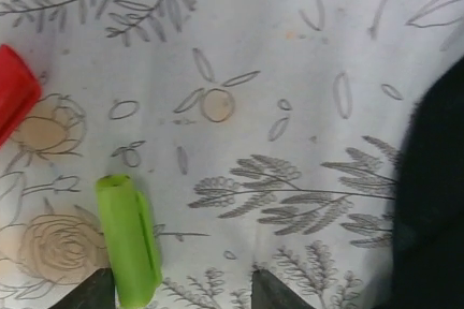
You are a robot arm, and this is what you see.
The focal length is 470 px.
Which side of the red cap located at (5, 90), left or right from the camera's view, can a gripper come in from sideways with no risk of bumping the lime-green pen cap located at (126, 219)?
left
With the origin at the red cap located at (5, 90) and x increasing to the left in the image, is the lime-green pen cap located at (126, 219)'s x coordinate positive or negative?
negative
